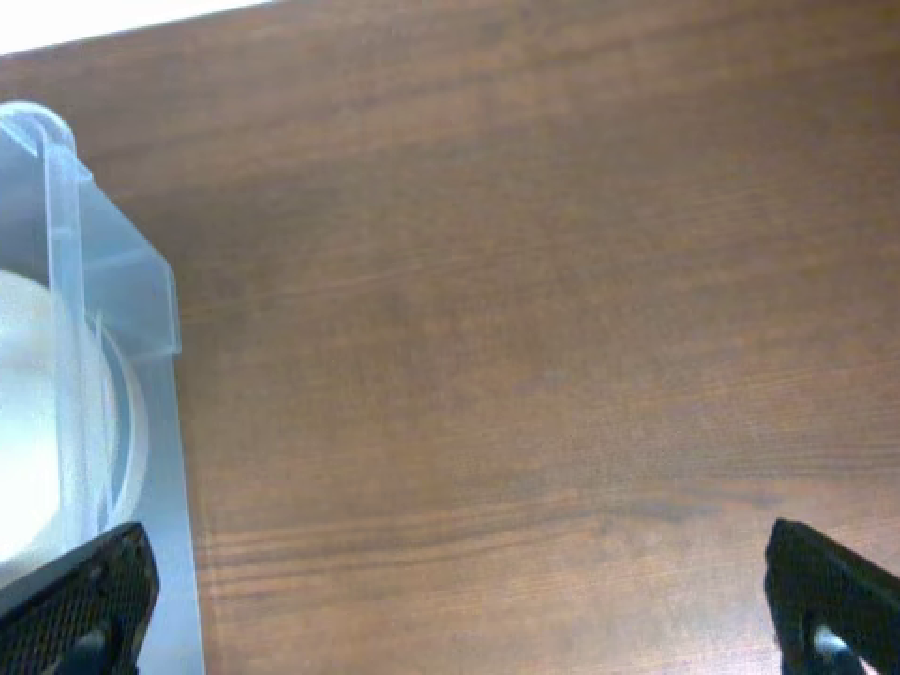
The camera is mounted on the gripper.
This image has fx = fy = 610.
How far the fingers are from the container near 79,299?
About 0.24m
